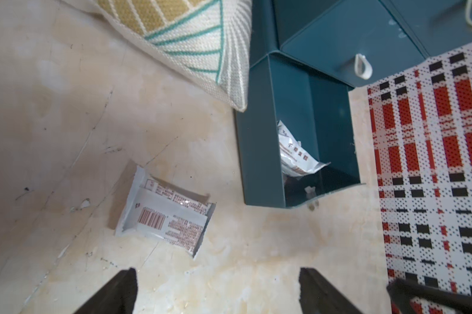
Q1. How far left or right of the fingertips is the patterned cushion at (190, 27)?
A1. left: 1.4 centimeters

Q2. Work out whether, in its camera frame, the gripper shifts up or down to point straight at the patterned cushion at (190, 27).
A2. up

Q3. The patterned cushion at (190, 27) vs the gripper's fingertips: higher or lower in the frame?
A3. higher

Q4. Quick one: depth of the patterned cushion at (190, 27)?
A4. 11.1 centimeters

